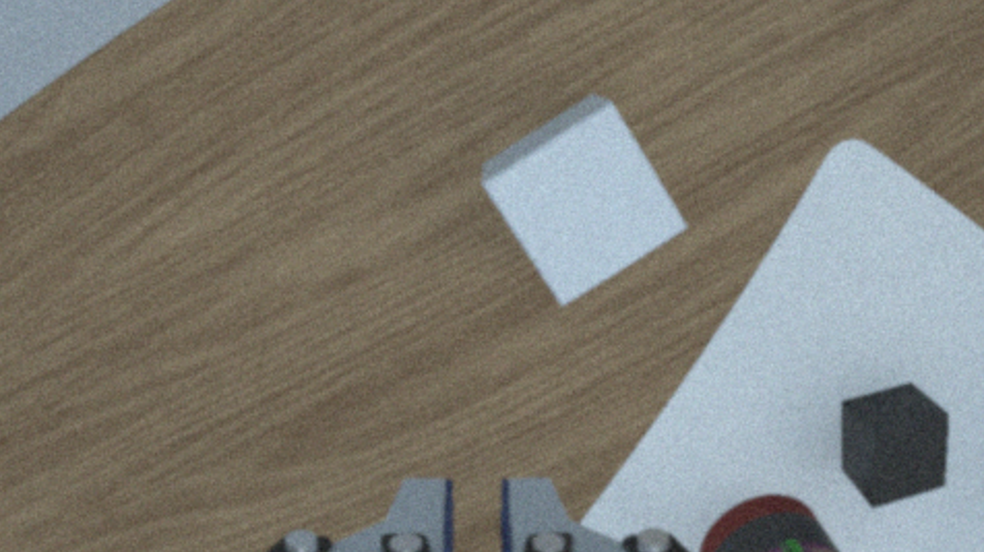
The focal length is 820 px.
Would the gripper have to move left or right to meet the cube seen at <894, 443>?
right
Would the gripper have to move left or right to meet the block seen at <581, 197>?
right
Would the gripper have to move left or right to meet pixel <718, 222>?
right
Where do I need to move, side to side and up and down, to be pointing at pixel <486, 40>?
right: 0.2 inches, then up: 2.9 inches
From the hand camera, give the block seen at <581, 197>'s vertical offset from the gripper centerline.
up: 1.1 inches
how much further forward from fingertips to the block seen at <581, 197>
about 4.8 inches
